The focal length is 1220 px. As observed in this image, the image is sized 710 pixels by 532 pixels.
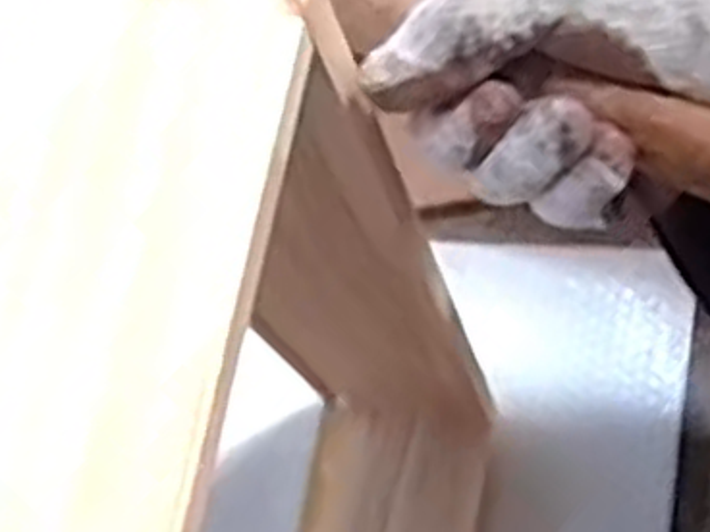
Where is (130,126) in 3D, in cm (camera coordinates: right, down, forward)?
(-5.5, -3.4, 30.8)

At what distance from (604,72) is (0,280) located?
16.6 centimetres

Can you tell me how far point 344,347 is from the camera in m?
0.779

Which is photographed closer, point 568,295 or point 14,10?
point 14,10

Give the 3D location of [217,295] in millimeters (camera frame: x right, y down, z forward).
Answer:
(-31, 7, 287)

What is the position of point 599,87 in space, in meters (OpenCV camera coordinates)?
(0.068, -0.050, 0.335)

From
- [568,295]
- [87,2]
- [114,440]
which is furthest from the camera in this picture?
[568,295]

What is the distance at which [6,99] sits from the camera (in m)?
0.315

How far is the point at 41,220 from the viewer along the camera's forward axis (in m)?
0.302

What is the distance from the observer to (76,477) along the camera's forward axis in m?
0.277

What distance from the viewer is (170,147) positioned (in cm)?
30.4

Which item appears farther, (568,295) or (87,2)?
(568,295)

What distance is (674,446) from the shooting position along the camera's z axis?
787 millimetres

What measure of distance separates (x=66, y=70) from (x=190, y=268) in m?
0.064

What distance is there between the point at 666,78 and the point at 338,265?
43.9 cm

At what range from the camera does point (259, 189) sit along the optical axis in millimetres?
296

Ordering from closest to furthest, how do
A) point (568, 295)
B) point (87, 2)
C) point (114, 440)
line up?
point (114, 440) → point (87, 2) → point (568, 295)

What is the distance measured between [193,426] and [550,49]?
0.144 m

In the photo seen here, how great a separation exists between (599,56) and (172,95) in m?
0.115

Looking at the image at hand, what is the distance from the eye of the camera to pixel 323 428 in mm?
821

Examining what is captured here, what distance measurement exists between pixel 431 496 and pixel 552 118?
0.488 m

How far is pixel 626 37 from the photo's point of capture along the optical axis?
321 mm

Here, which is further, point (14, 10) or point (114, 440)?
point (14, 10)
